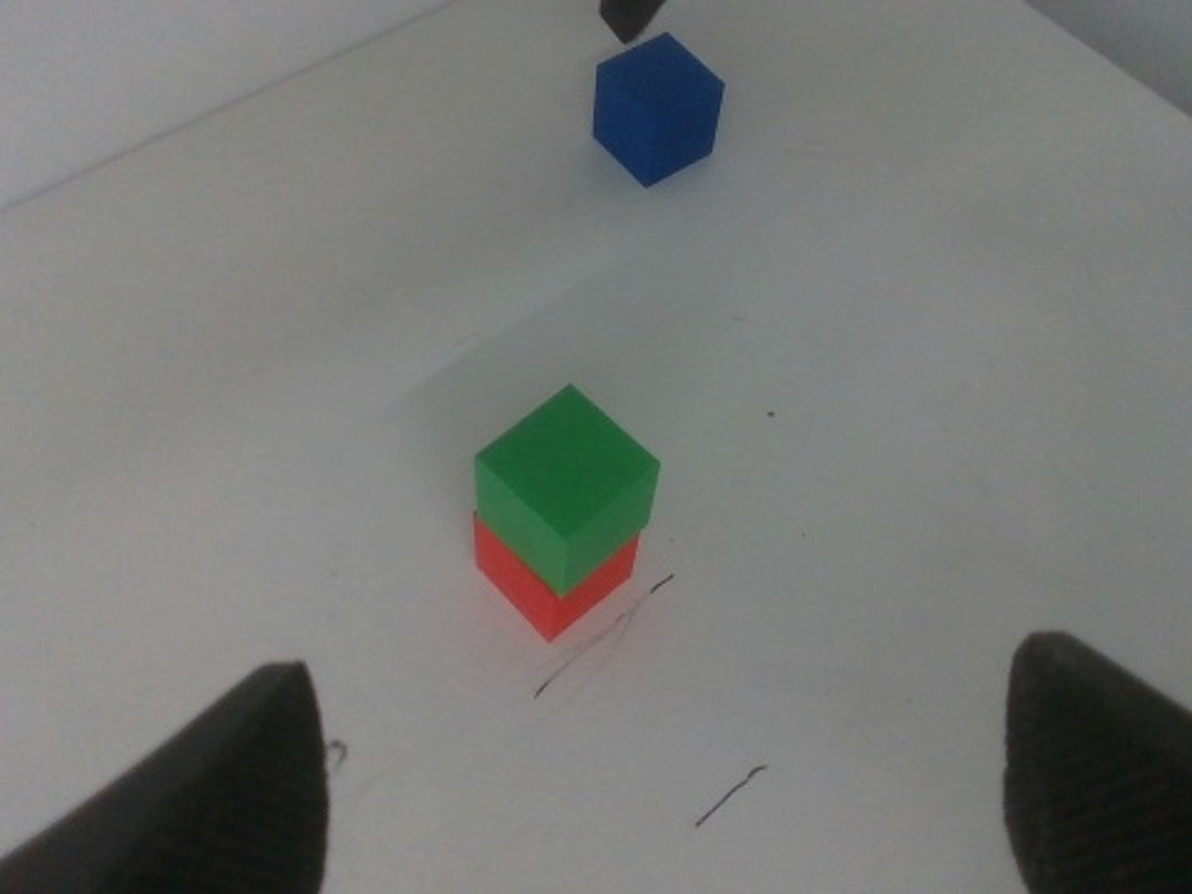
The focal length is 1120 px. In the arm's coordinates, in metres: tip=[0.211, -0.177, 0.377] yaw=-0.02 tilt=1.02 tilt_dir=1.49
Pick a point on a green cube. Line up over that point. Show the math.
Green cube: at (564, 480)
Spot straight below the gripper: below the image
Offset right in the image ≈ -0.013 m
Offset up in the image ≈ 0.192 m
Image right, in the arm's axes = (cos(yaw), sin(yaw)) = (cos(-0.02), sin(-0.02)) = (1.000, -0.020)
Image up, in the arm's axes = (-sin(yaw), cos(yaw)) = (0.020, 1.000)
Move = offset right * image right + offset up * image up = -0.013 * (1.000, -0.020) + 0.192 * (0.020, 1.000) = (-0.009, 0.192) m
Target = tip + move = (0.211, -0.177) + (-0.009, 0.192) = (0.202, 0.015) m
Distance to move = sqrt((-0.009)^2 + 0.192^2) = 0.192 m
Already lined up (within 0.02 m)? 0.192 >= 0.02, so no
